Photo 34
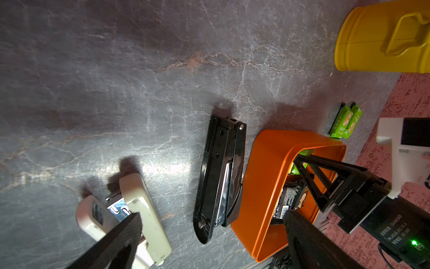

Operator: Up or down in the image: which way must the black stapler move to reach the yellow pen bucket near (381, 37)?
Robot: up
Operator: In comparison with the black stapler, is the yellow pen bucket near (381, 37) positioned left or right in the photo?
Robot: right
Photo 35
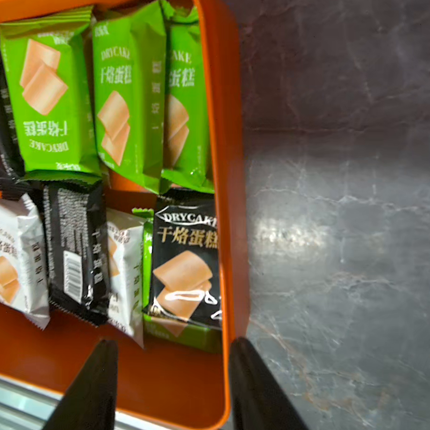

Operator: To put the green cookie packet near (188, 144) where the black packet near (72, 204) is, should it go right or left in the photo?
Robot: left
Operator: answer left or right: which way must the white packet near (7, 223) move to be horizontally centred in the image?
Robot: right
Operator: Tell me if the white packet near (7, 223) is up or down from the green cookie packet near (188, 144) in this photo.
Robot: down
